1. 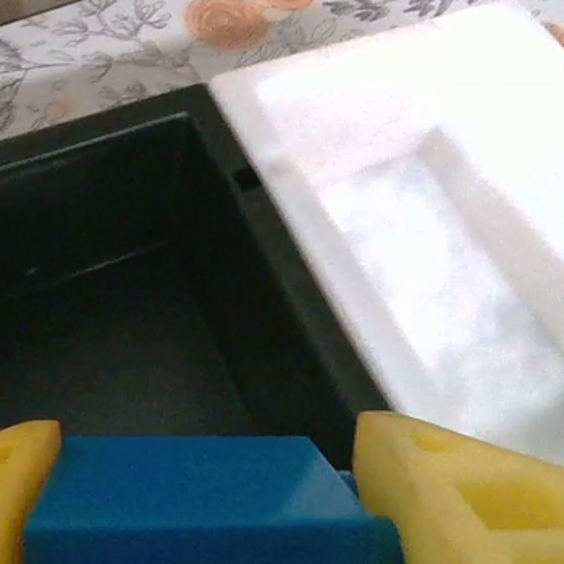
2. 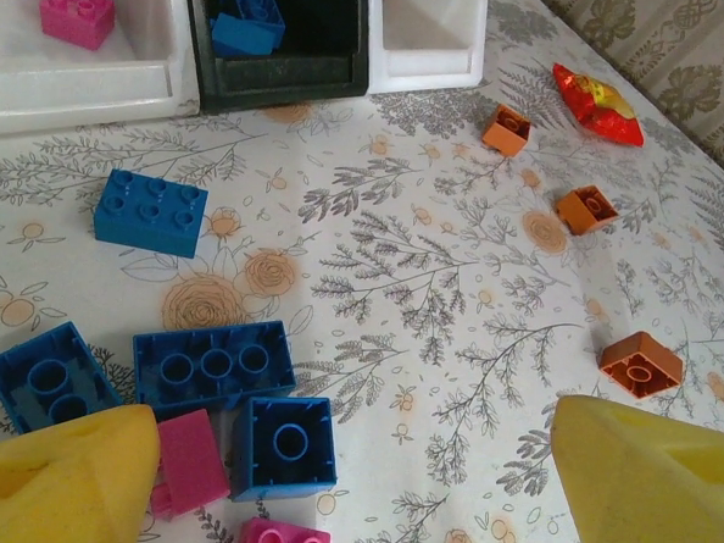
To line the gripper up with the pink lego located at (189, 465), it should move 5.7cm left and 6.9cm down.
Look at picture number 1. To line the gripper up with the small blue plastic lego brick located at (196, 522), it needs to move 0.2cm left.
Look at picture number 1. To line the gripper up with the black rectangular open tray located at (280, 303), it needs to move 1.8cm right.
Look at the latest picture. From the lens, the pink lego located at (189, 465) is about 16.6cm away.
